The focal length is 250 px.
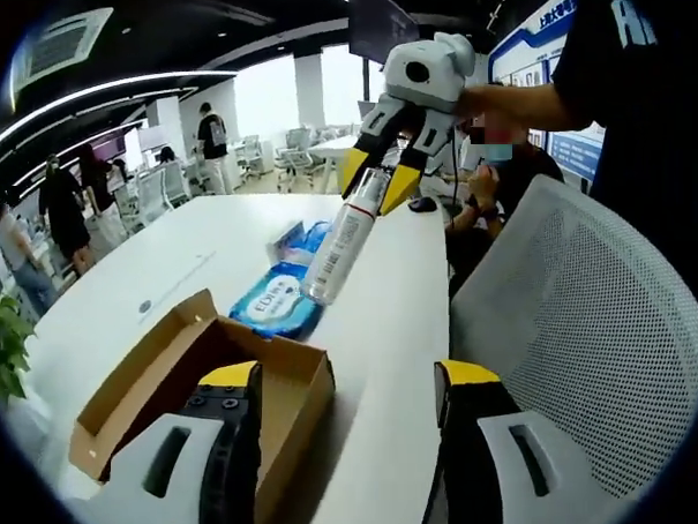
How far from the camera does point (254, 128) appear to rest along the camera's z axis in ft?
15.833

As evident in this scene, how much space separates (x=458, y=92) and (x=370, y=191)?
0.136m

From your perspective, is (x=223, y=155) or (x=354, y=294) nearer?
(x=354, y=294)

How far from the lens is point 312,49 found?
12.264 feet

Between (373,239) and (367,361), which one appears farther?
(373,239)

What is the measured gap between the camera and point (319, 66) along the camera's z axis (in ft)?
13.056

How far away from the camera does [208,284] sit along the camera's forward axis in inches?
18.46

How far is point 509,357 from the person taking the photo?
0.220 metres

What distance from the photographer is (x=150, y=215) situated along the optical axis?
74.25 inches

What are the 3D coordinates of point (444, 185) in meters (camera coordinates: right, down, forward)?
(0.763, -0.609, 1.772)

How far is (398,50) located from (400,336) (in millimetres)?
360

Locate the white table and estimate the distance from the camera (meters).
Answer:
[376, 329], 0.363 meters

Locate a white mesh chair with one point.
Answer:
[595, 317]

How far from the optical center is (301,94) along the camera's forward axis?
4354 mm

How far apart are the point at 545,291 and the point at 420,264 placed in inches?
11.96

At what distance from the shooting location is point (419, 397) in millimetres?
263

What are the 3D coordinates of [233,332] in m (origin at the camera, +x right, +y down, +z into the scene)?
(-0.144, 0.089, 0.271)

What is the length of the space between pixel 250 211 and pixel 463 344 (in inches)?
30.44

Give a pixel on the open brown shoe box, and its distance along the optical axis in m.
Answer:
(185, 381), 0.210 m

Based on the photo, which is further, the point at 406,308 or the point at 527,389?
the point at 406,308

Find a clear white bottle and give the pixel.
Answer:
[339,239]
